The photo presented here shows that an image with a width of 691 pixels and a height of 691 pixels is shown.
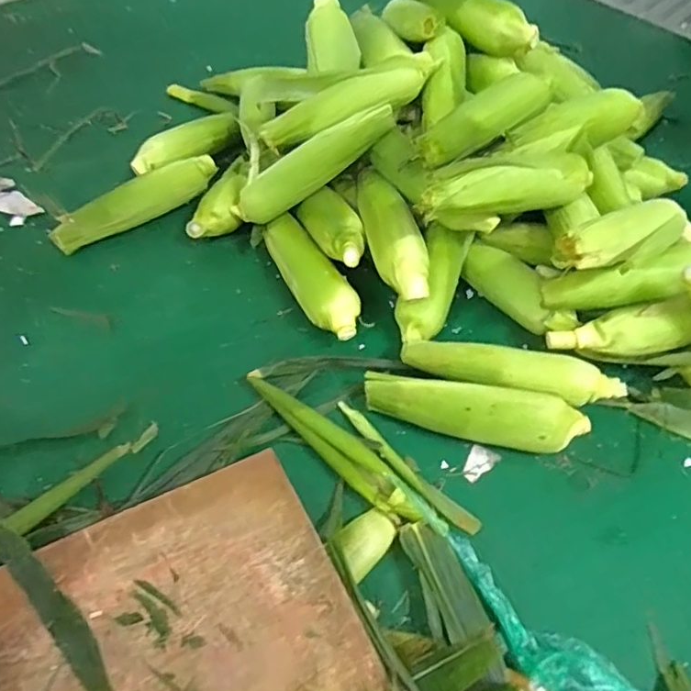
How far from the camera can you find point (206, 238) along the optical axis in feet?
2.426

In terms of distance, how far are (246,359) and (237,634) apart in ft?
0.944

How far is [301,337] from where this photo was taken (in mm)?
662

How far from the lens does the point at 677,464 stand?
23.60 inches

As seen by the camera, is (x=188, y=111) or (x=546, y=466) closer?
(x=546, y=466)

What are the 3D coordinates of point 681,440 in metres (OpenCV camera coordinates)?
(0.365, 0.103, 0.618)

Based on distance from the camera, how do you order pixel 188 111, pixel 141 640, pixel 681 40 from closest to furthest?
pixel 141 640
pixel 188 111
pixel 681 40

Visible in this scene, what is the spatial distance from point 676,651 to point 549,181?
0.453m

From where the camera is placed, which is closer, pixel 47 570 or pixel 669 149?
pixel 47 570

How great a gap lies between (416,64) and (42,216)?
0.517 m

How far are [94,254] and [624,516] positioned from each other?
2.202 feet

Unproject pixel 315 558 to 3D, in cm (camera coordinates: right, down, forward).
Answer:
(-2.6, 18.2, 48.8)

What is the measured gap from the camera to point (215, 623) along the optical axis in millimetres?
454

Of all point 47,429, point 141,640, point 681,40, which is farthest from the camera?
point 681,40

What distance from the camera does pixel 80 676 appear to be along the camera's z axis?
1.392ft

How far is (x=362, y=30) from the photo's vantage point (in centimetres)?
76.3

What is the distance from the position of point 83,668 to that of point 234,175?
1.812 feet

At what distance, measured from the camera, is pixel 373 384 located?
590 mm

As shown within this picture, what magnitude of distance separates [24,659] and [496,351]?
0.497 metres

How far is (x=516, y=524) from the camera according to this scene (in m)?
0.553

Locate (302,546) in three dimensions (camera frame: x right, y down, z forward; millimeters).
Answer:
(-37, 173, 491)

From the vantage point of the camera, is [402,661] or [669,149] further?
[669,149]

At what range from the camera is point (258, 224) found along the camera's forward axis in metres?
0.709
